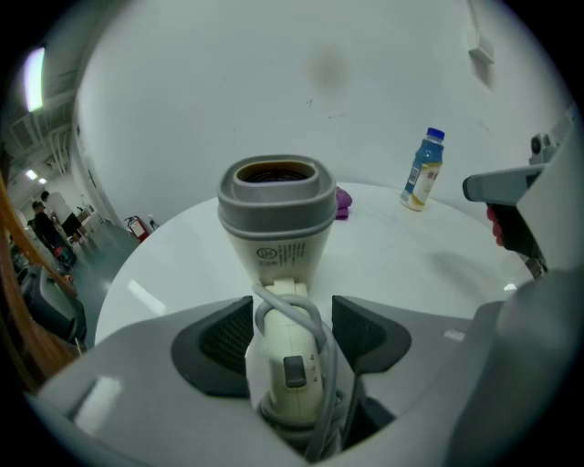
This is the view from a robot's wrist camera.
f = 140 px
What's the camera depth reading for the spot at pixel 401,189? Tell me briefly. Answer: Looks like 37.9 cm.
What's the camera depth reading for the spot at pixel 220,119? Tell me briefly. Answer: Looks like 36.0 cm.
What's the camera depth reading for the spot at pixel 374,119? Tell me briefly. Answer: Looks like 28.3 cm.
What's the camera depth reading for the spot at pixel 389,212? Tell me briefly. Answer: Looks like 27.4 cm.
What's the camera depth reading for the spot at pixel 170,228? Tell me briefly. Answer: Looks like 23.0 cm.
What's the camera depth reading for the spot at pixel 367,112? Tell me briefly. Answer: Looks like 27.6 cm.
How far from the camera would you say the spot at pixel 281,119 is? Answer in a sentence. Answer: Its depth is about 33.9 cm.
